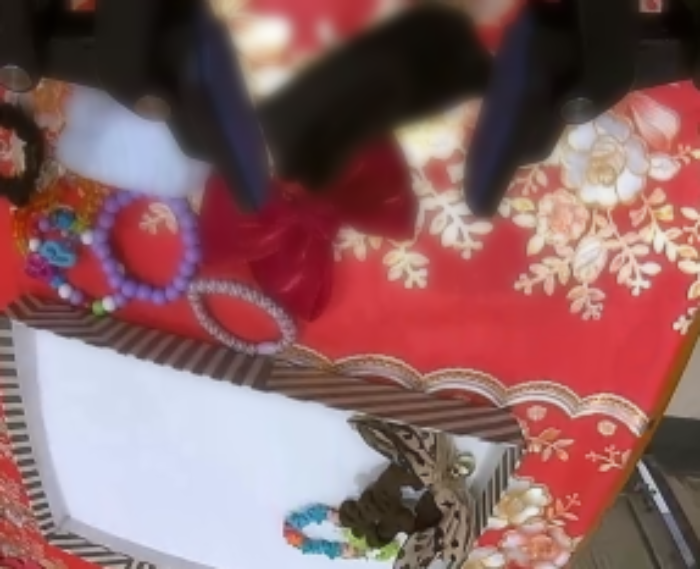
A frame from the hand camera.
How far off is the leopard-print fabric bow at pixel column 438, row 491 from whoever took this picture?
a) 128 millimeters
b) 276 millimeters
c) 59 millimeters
b

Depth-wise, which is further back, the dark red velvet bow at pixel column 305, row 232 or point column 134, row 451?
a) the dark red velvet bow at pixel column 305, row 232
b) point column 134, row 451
b

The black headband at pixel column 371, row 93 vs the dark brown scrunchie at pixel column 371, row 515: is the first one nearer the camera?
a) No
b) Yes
b

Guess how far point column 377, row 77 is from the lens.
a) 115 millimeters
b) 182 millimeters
b

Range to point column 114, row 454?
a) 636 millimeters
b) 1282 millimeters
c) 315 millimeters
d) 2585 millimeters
c

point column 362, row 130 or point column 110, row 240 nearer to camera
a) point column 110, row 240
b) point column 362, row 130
b

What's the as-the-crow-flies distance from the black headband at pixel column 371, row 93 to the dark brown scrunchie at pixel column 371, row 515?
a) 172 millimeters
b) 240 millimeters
b

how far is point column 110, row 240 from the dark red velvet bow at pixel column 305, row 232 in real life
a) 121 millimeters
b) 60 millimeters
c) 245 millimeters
a

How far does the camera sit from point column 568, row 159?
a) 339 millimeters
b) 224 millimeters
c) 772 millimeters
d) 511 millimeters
b

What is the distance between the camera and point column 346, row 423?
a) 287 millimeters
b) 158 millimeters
a

